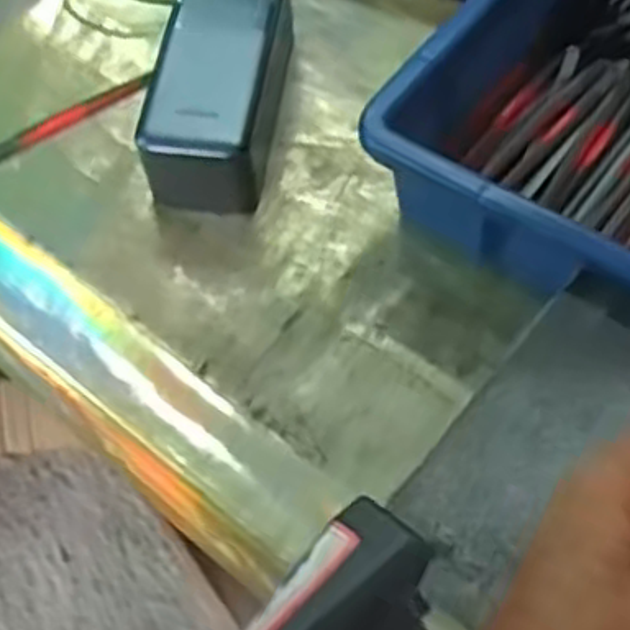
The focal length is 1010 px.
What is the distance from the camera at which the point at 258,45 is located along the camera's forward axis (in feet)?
1.617

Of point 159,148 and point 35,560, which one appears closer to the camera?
point 159,148

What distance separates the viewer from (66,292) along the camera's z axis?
0.488 m

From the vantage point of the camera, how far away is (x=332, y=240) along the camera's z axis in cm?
48.8

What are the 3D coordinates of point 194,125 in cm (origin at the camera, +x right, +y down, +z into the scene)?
(-5.6, -8.8, 46.8)

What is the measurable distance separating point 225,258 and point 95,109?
121mm

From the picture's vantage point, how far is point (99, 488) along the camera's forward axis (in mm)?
995

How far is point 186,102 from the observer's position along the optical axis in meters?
0.473

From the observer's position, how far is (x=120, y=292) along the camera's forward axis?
0.483 meters

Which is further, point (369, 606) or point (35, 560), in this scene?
point (35, 560)

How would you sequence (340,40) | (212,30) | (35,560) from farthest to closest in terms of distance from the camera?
(35,560)
(340,40)
(212,30)

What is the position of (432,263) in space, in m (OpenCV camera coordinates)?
(0.056, -0.025, 0.480)

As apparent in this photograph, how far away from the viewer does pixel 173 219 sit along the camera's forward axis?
0.498 metres

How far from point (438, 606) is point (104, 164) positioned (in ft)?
0.940

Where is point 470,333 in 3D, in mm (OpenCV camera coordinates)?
(71, 9, 458)

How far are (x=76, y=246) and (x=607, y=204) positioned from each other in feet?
0.835

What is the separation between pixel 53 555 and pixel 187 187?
600 millimetres

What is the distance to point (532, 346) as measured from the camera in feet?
1.310

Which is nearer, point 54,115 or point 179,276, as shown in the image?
point 179,276

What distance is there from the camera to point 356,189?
19.85 inches

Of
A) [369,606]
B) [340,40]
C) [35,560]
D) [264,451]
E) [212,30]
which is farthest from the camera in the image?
[35,560]

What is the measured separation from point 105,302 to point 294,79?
166 mm

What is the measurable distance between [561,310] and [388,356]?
0.088m
